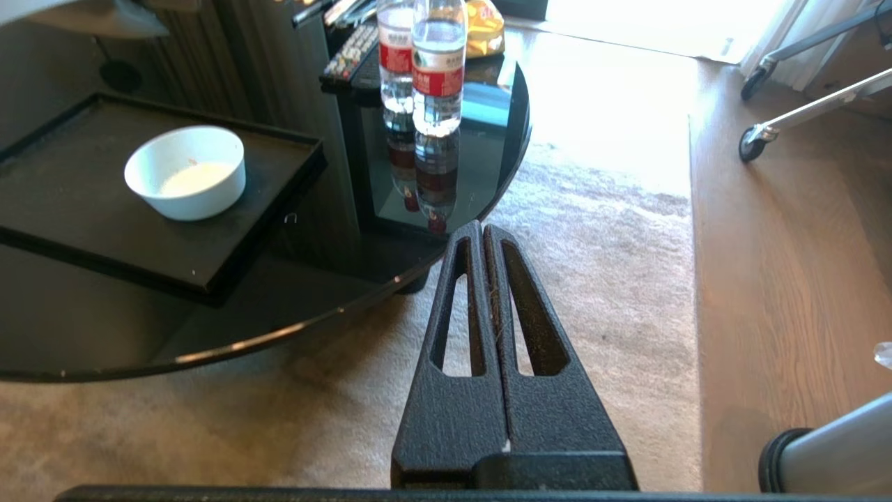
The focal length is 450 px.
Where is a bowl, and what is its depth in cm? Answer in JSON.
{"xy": [184, 169], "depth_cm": 53.4}
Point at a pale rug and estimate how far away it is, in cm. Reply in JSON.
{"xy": [280, 417], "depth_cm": 77.4}
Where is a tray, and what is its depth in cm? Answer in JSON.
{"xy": [75, 217], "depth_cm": 47.4}
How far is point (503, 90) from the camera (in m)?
0.689
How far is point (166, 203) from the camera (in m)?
0.451
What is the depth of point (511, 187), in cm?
119.2
